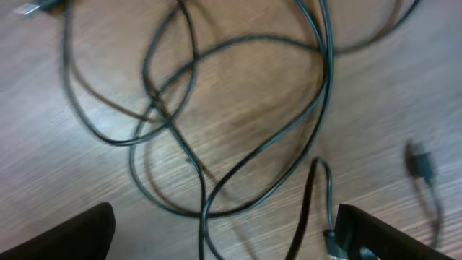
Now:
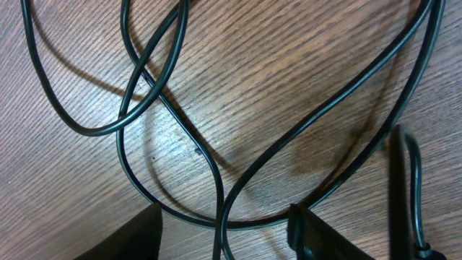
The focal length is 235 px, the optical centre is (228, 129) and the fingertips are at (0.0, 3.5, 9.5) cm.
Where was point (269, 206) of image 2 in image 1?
[234, 201]
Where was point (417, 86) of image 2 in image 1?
[319, 131]
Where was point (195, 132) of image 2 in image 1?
[187, 148]
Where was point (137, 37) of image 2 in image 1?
[153, 80]
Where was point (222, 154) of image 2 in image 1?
[204, 164]
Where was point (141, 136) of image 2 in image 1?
[144, 149]
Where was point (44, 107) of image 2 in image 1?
[62, 121]
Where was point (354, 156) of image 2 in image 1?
[287, 168]
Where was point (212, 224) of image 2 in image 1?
[192, 216]
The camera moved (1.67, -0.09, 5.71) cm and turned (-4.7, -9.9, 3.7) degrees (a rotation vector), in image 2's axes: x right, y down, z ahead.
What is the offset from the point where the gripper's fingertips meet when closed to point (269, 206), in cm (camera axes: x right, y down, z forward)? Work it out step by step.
In image 1: (234, 201)
Lens distortion: small
With the camera's turn undone = (234, 201) rotated by (4.7, 9.9, -3.7) degrees = (279, 180)
Shift in y = 180 - 206 = -26 px
Pixels from centre = 180 - 129 = 51 px
Depth = (focal length × move down - pixels from centre × move ahead) / shift = (235 × (-0.09) - 51 × 5.71) / (-26) = (-21.15 - 291.21) / (-26) = -312.36 / (-26) = 12.0 cm
Right of the camera = (x - centre x) × depth / focal length = (269 - 228) × 12.0 / 235 = 2.1 cm
Down from the camera = (y - centre y) × depth / focal length = (206 - 129) × 12.0 / 235 = 3.9 cm
Offset = (right, down, depth) - fingertips = (2.1, 3.9, 12.0) - (0.0, 3.5, 9.5) = (2.1, 0.4, 2.5) cm
Between the fingers? no
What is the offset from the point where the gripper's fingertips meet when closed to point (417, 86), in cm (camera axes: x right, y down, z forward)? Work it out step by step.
In image 1: (319, 131)
Lens distortion: small
With the camera's turn undone = (319, 131) rotated by (4.7, 9.9, -3.7) degrees = (369, 103)
Shift in x = 369 - 417 = -48 px
Pixels from centre = 369 - 228 = 141 px
Depth = (focal length × move right - pixels from centre × move ahead) / shift = (235 × 1.67 - 141 × 5.71) / (-48) = (392.45 - 805.11) / (-48) = -412.66 / (-48) = 8.6 cm
Right of the camera = (x - centre x) × depth / focal length = (417 - 228) × 8.6 / 235 = 6.9 cm
Down from the camera = (y - centre y) × depth / focal length = (86 - 129) × 8.6 / 235 = -1.6 cm
Offset = (right, down, depth) - fingertips = (6.9, -1.6, 8.6) - (0.0, 3.5, 9.5) = (6.9, -5.1, -0.9) cm
Between the fingers? no
